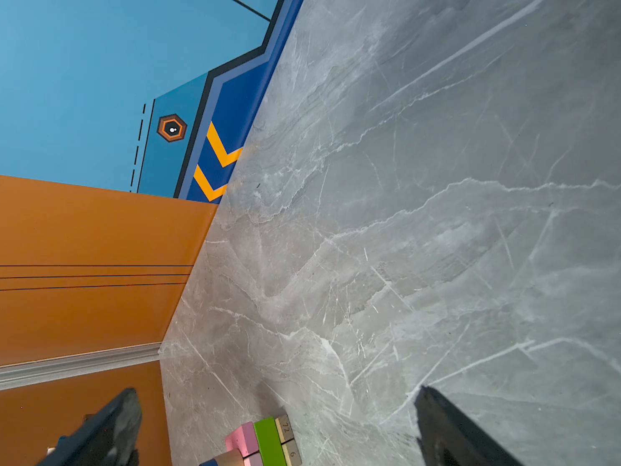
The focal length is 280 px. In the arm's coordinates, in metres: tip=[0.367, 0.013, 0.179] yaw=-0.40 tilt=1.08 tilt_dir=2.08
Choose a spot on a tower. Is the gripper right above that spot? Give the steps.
Tower: pixel (264, 450)
Where the gripper would land: (481, 337)
Offset right in the image ≈ -0.214 m
Offset up in the image ≈ -0.150 m
Image right, in the arm's axes = (cos(yaw), sin(yaw)) = (cos(-0.40), sin(-0.40)) = (0.921, -0.389)
Image up, in the arm's axes = (-sin(yaw), cos(yaw)) = (0.389, 0.921)
Move = offset right × image right + offset up × image up = -0.214 × (0.921, -0.389) + (-0.150) × (0.389, 0.921) = (-0.255, -0.055) m
Target = tip + move = (0.367, 0.013) + (-0.255, -0.055) = (0.112, -0.042) m
Length of the move = √((-0.255)² + (-0.055)²) = 0.261 m
Lined up (within 0.02 m)? 0.261 ≥ 0.02, so no
